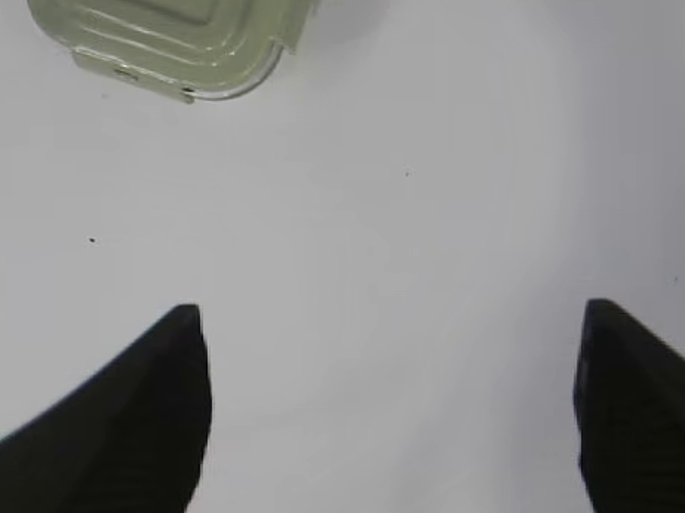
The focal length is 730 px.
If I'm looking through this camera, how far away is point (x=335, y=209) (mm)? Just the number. 331
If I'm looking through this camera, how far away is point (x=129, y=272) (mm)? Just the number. 341
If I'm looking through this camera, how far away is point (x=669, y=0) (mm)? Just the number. 315
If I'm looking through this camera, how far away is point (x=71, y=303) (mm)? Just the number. 344
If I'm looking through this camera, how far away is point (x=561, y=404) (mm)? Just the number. 323
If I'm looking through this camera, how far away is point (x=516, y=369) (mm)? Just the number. 325
